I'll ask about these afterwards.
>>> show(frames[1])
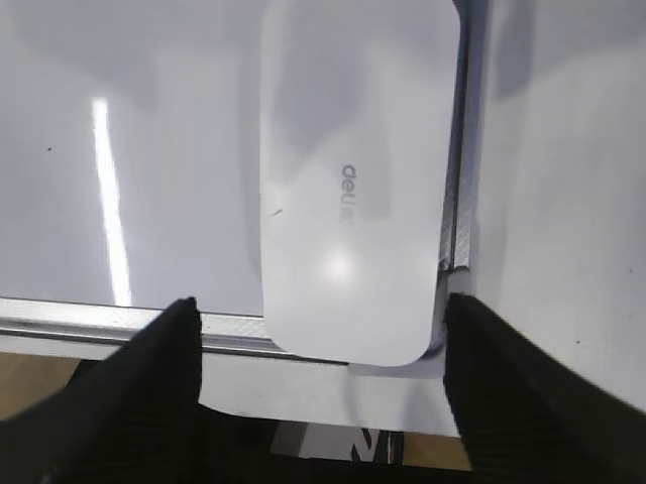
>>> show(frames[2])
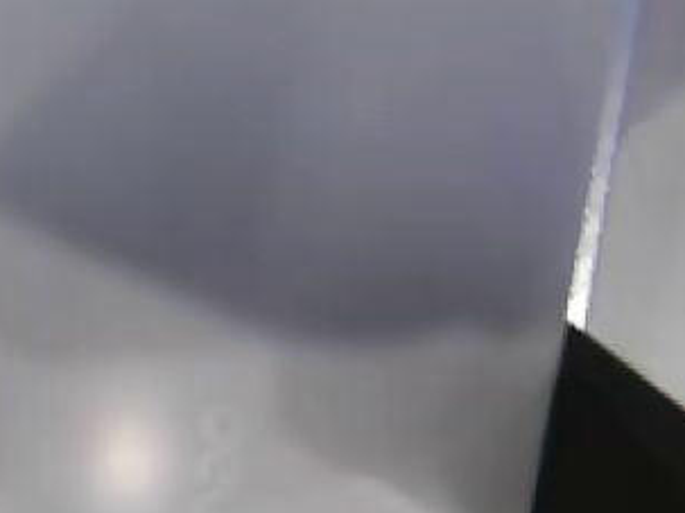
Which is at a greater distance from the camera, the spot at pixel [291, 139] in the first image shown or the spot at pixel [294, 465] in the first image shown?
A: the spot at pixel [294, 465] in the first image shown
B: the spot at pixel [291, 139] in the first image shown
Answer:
A
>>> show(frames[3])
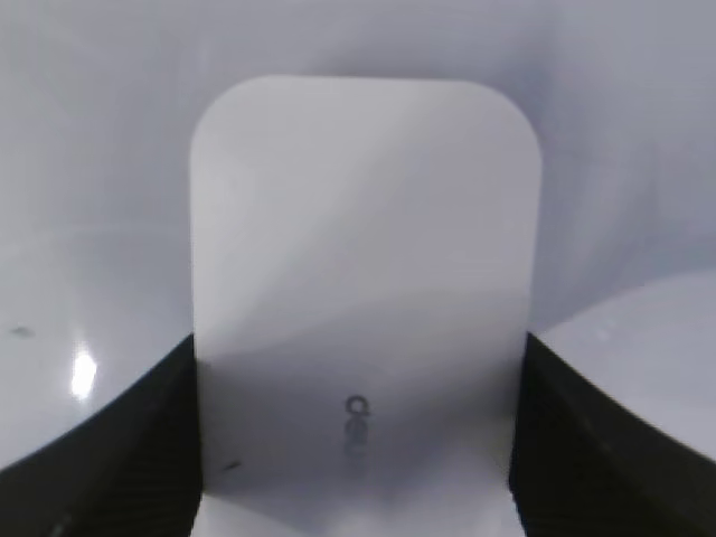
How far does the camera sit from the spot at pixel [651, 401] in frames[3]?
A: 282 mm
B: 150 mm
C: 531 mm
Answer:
B
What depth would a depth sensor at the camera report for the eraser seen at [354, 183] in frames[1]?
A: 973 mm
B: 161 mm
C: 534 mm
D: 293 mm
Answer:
B
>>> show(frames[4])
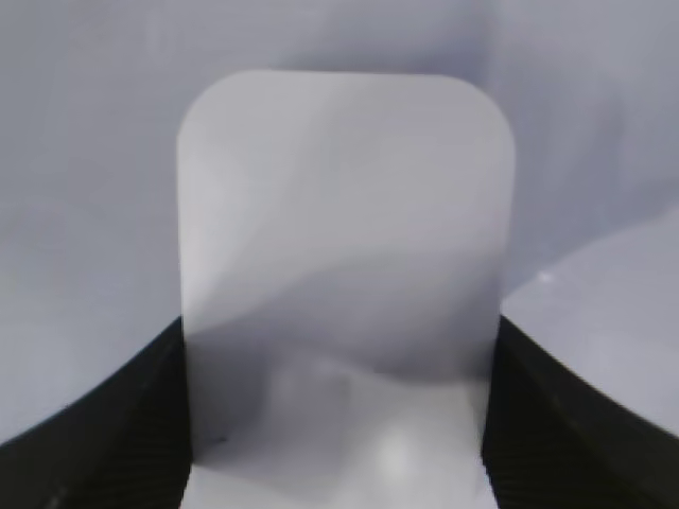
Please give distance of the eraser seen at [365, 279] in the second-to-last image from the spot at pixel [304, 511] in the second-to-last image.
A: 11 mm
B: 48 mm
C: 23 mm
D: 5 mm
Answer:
B
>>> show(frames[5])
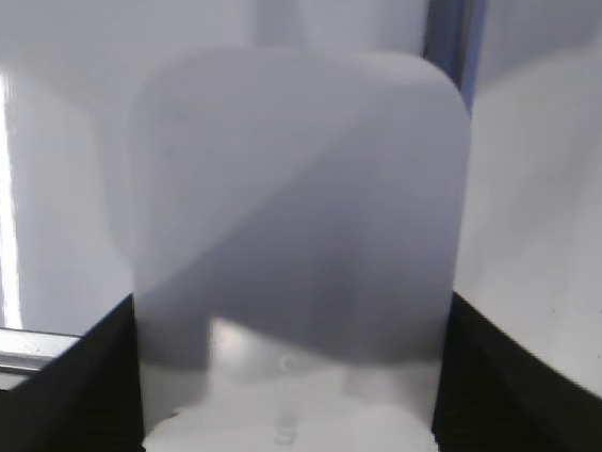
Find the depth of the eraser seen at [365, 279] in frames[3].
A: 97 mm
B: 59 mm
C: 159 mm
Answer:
A
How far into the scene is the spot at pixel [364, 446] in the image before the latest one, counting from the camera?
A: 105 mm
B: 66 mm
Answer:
A
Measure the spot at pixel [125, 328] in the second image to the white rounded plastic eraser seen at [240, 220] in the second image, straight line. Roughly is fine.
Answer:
15 mm.
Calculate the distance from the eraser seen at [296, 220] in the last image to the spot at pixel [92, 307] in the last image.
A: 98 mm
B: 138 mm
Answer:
B
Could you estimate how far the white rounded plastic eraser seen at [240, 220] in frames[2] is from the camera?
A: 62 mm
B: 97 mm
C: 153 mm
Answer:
B
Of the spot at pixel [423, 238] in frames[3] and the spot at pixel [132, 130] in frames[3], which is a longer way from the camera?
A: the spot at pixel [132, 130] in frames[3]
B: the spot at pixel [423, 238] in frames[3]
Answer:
A
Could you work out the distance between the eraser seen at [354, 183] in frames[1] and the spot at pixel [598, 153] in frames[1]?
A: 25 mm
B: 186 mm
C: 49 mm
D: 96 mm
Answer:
D
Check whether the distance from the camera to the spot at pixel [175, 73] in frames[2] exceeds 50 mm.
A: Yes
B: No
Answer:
A
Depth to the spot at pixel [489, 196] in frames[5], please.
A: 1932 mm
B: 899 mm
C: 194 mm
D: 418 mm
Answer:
C
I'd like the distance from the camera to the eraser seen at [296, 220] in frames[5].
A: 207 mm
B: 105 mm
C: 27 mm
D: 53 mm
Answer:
B
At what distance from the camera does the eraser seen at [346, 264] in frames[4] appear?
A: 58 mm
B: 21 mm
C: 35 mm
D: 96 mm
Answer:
D
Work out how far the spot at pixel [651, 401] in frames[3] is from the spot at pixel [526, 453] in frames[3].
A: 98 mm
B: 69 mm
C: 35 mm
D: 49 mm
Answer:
B
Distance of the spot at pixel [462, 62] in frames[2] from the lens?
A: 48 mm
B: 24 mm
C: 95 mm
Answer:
C
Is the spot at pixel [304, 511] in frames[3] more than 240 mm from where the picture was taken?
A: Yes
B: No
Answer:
B
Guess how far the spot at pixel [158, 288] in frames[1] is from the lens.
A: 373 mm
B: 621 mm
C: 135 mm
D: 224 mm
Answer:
D
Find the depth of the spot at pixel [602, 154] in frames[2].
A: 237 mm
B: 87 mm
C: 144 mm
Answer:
C
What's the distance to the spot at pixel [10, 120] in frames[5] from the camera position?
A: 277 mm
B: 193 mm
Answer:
B
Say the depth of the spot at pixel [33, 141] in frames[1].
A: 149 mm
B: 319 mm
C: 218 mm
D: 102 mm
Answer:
C
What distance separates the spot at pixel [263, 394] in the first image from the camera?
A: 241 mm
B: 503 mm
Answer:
A
